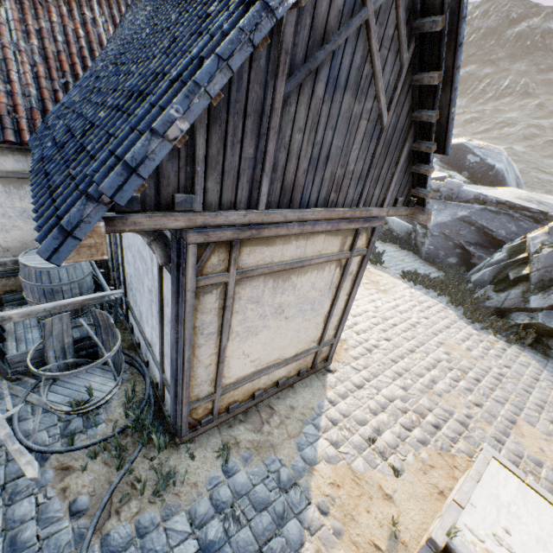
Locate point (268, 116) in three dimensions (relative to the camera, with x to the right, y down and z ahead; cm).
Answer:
(-7, -134, 230)

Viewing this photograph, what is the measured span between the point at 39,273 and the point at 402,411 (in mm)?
6479

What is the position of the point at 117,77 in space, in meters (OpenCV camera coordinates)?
(-1.70, -2.14, 2.97)

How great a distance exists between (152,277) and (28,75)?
172 inches

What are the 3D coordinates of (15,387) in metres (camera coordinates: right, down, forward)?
(-3.68, 1.57, 3.91)

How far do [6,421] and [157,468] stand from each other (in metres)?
2.15

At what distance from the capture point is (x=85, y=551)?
2.62 metres

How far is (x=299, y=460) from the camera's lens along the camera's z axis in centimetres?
375

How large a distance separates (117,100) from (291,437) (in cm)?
451

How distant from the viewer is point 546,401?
223 inches

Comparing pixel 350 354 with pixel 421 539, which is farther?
pixel 350 354

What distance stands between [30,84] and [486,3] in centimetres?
11198

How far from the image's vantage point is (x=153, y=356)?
3.96 meters

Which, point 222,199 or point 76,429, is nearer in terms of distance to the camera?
point 222,199

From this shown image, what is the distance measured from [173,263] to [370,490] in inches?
148

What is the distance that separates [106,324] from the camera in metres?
4.12

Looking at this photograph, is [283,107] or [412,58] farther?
[412,58]

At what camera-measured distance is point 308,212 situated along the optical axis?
3080 mm

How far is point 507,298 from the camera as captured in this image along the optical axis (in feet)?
27.6

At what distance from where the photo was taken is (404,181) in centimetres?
408

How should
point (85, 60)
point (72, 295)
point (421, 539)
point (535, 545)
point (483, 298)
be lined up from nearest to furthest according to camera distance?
point (535, 545) → point (421, 539) → point (72, 295) → point (85, 60) → point (483, 298)

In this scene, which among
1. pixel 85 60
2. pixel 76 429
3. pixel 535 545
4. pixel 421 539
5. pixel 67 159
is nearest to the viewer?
pixel 67 159

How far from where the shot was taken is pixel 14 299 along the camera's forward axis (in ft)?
16.6
